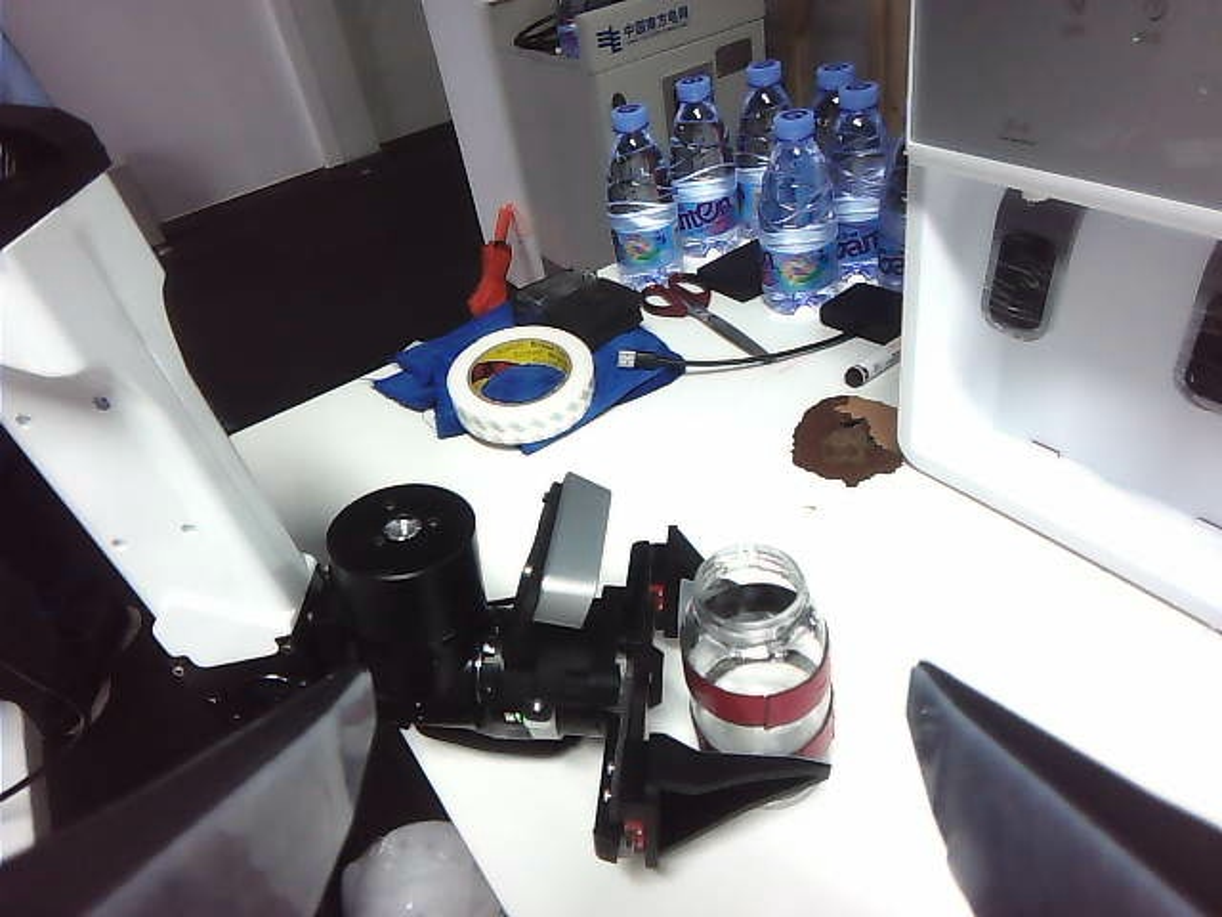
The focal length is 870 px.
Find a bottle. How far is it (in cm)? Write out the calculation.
Pixel: (799, 272)
Opposite edges: (792, 109), (800, 306)
Size in the image = sqrt((800 - 792)^2 + (306 - 109)^2) = 197 px
True size ≈ 16.3 cm
Distance = focal length * true size / size in the image = 870 * 16.3 / 197 = 72.0 cm
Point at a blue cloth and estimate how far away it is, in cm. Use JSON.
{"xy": [417, 386], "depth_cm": 75.9}
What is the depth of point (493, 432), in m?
0.66
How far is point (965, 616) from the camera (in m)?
0.49
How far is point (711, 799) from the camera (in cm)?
35.6
